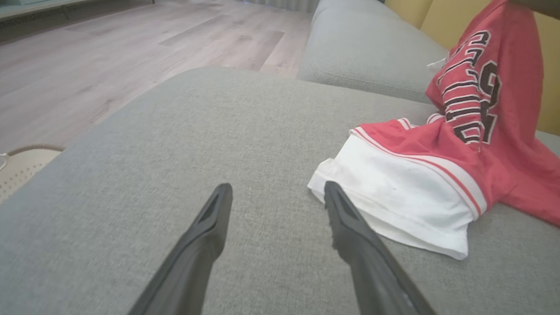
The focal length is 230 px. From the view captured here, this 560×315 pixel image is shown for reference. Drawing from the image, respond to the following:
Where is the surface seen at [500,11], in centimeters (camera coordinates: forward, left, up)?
(27.2, -26.3, 17.4)

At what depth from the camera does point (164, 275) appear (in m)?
0.06

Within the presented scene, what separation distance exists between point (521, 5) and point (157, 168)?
0.45 metres

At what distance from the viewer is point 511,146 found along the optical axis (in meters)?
0.28

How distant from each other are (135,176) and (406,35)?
3.530 ft

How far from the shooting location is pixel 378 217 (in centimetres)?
19.4

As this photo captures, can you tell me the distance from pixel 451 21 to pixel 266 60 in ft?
3.32

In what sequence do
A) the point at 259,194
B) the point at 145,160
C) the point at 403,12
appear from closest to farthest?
the point at 259,194, the point at 145,160, the point at 403,12

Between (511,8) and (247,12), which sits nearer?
(511,8)

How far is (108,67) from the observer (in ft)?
3.99

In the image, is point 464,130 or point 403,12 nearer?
point 464,130

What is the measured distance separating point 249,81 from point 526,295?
0.41 m

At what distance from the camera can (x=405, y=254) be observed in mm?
179

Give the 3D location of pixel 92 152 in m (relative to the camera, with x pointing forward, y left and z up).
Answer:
(0.238, 0.197, 0.005)

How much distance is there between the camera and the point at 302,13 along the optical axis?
127.14 inches

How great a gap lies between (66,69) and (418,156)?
1592 mm

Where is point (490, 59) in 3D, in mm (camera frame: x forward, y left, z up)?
(275, -251, 117)

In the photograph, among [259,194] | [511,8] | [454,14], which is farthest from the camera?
[454,14]

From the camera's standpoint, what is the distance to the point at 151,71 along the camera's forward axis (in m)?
1.24

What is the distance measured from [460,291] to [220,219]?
189 millimetres

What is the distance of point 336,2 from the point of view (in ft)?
5.17

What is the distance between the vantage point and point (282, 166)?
0.772ft
